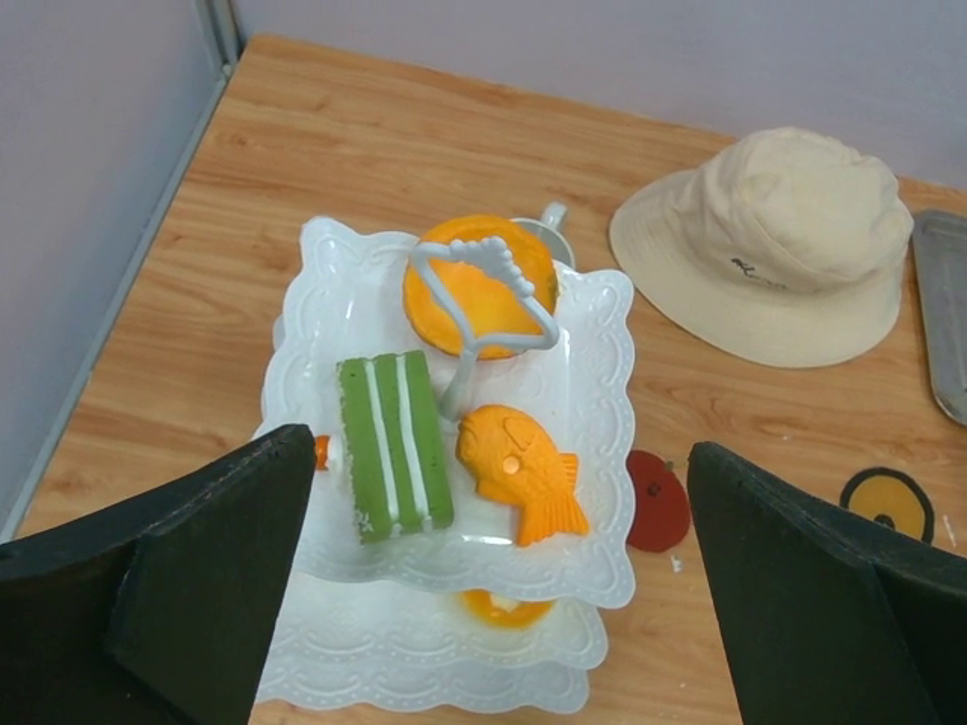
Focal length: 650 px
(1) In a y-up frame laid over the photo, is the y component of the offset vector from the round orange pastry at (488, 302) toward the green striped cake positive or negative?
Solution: negative
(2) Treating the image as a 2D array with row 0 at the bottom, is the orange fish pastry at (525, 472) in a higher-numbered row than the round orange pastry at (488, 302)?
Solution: no
